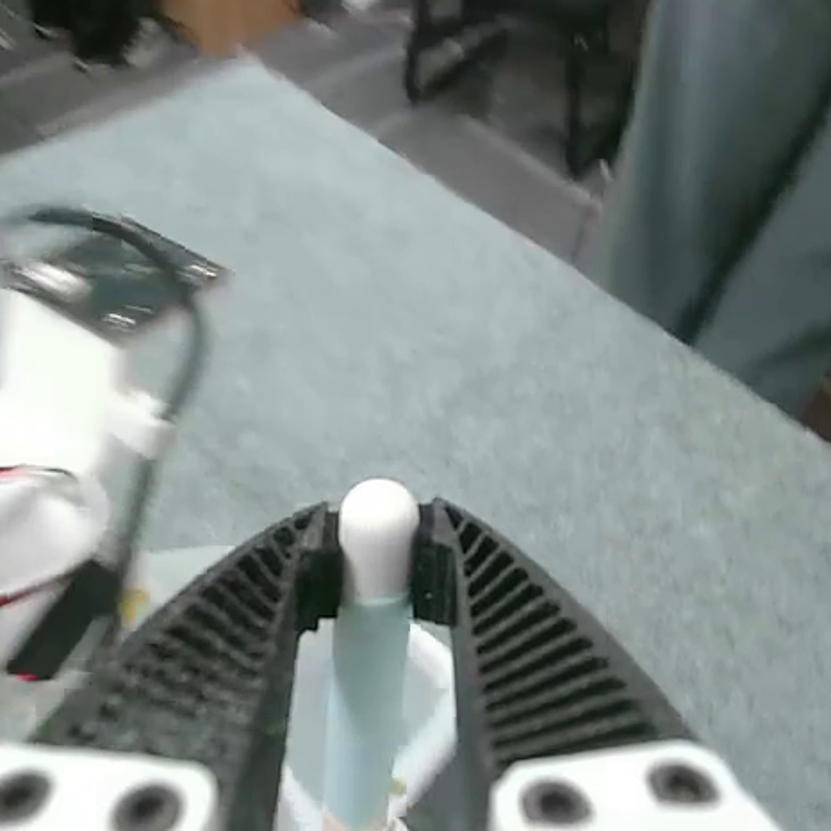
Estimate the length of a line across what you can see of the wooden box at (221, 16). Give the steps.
True span ≈ 30.0 cm
Endpoints: (170, 16), (295, 16)
Span in the image = 295 - 170 = 125 px
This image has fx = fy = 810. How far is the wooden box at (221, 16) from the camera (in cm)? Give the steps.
Distance = focal length * true span / span in the image = 810 * 30.0 / 125 = 194.4 cm
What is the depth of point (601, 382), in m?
0.51
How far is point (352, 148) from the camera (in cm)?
63.8
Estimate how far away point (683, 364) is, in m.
0.52
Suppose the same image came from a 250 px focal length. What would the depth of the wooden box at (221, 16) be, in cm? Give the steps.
Distance = focal length * true span / span in the image = 250 * 30.0 / 125 = 60.0 cm
